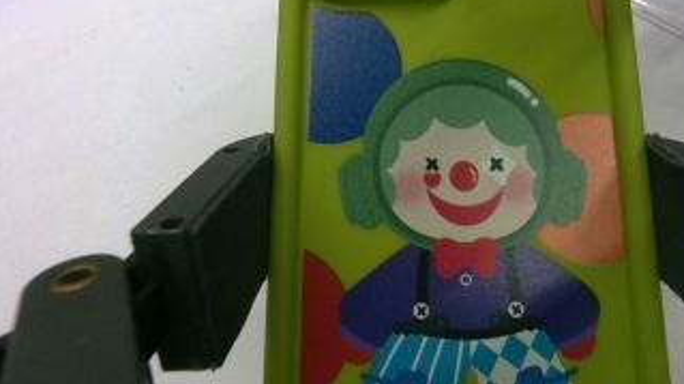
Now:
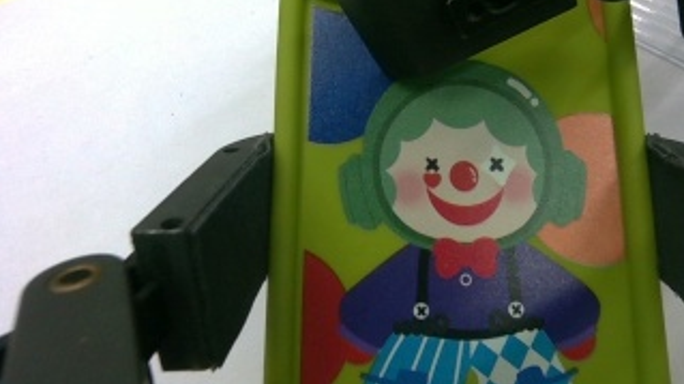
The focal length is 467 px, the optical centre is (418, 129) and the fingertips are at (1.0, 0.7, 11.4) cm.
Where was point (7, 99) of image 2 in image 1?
[10, 72]
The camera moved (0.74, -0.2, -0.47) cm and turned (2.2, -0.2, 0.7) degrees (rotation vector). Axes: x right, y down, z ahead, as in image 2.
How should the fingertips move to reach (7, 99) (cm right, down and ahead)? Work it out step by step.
Same point in image 1: (10, 72)
Lens distortion: small
Corrected for the turn = (10, 72) rotated by (-2.2, 0.2, -0.7) degrees = (14, 95)
Shift in x = 14 - 7 = 7 px, too small to triangulate
Estimated depth ≈ 24.4 cm
Right of the camera ≈ -21.7 cm
Down from the camera ≈ -1.6 cm
From the fingertips = (right, down, depth) - fingertips = (-21.7, -1.6, 24.4) - (1.0, 0.7, 11.4) = (-22.7, -2.3, 13.0) cm
Between the fingers? no
